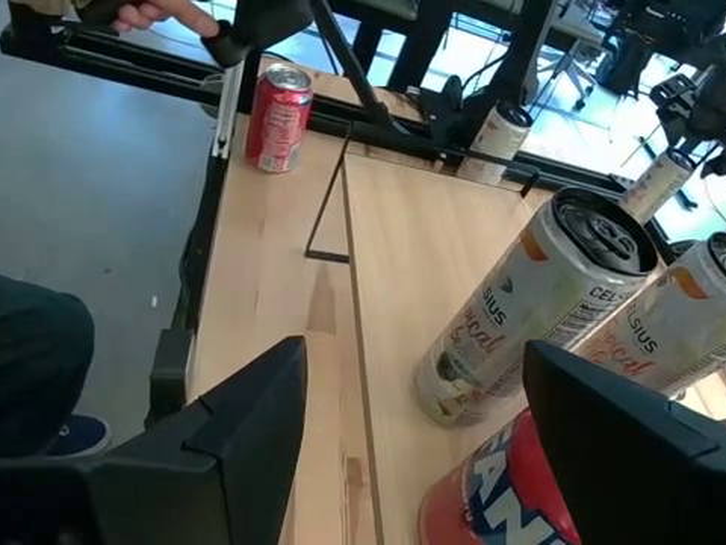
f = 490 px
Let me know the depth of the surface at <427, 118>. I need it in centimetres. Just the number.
82.4
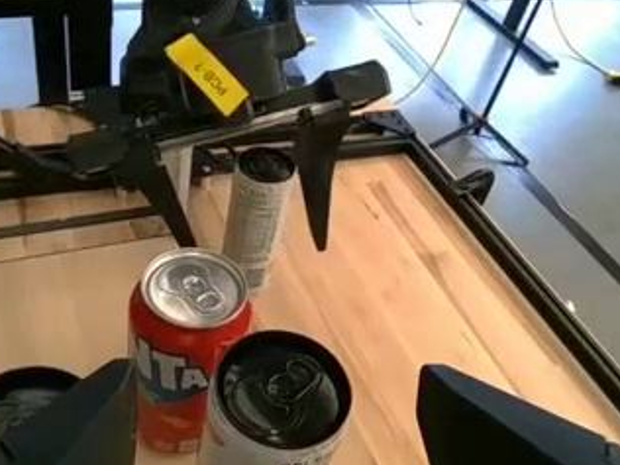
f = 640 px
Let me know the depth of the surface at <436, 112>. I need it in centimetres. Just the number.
289.1
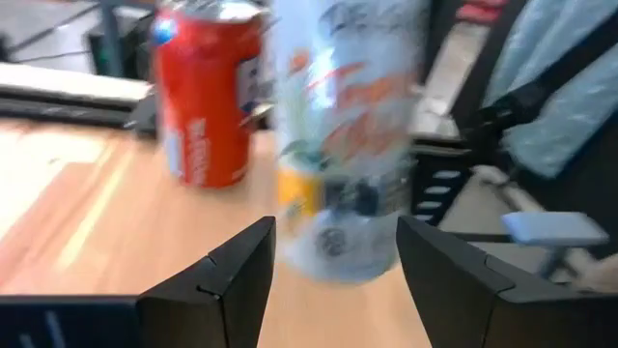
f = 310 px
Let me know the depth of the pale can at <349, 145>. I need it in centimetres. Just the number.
10.9
